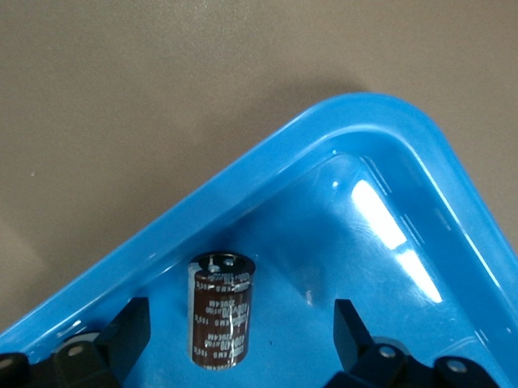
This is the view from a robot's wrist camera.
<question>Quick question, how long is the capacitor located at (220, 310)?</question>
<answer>52 millimeters, roughly.</answer>
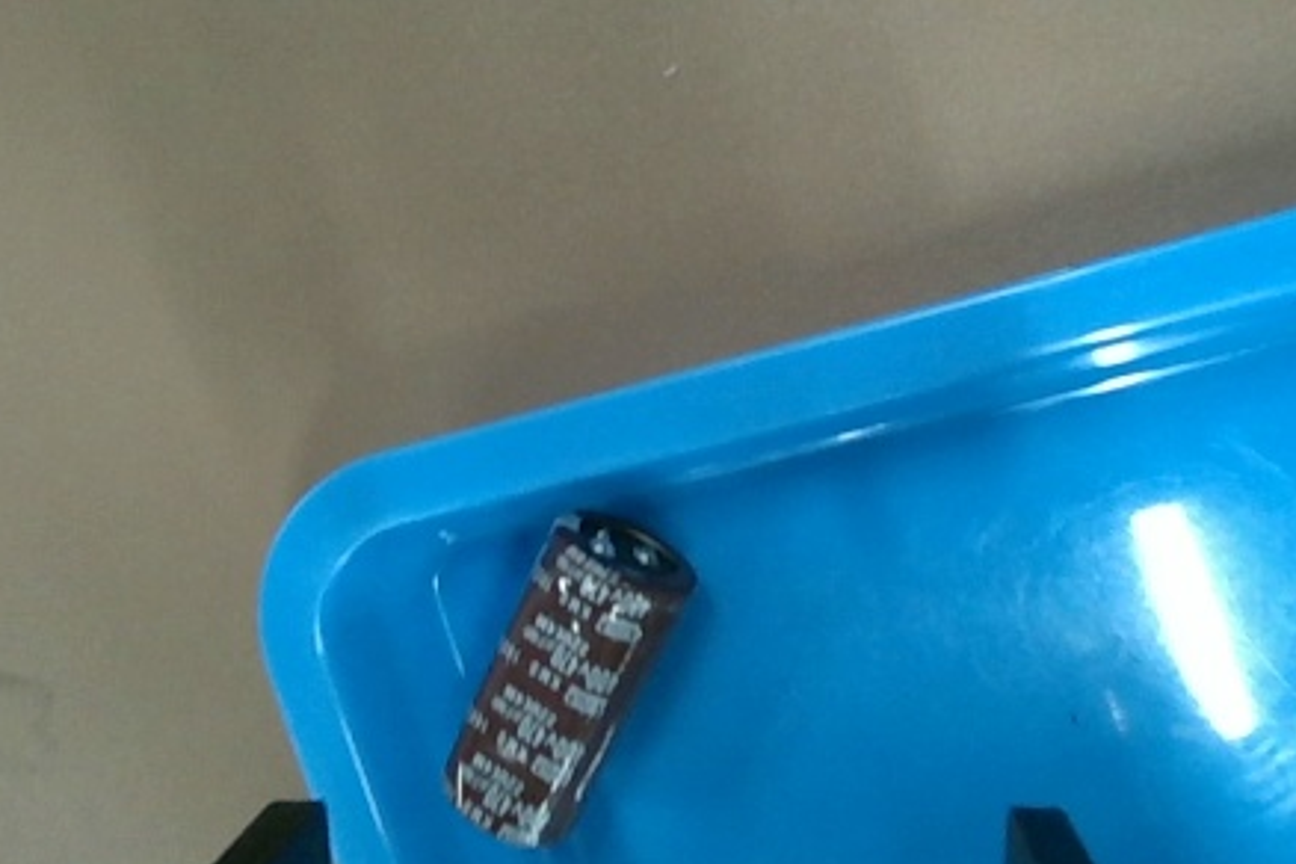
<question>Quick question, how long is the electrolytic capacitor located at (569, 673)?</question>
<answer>66 millimeters, roughly.</answer>
